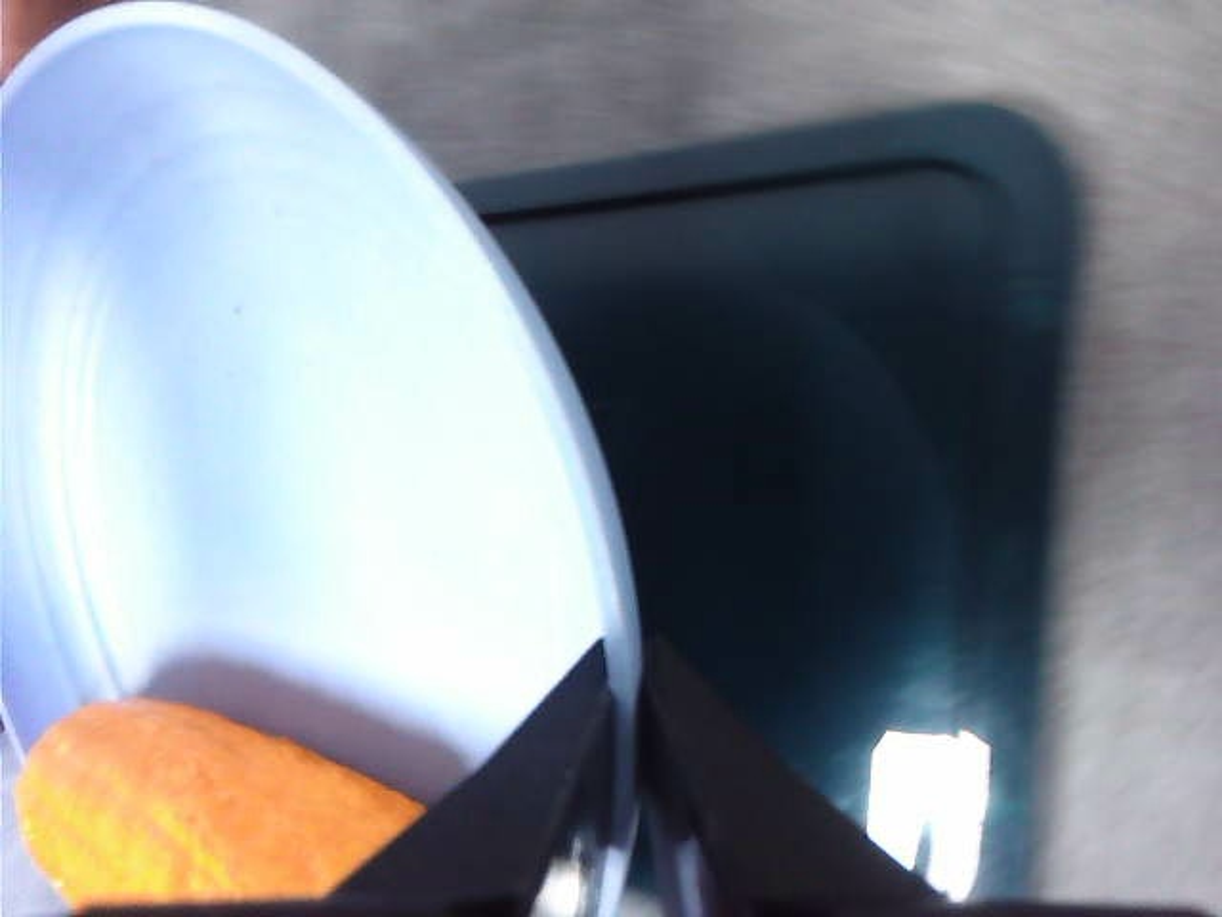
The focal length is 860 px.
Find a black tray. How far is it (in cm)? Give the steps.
Location: (808, 323)
Endpoints: (759, 137), (865, 792)
Size in the image = sqrt((865 - 759)**2 + (792 - 137)**2) = 664 px
Physical size ~ 13.8 cm
Depth = focal length * physical size / size in the image = 860 * 13.8 / 664 = 17.9 cm
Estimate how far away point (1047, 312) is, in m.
0.15
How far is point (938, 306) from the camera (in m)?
0.17
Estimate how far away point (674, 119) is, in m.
0.20
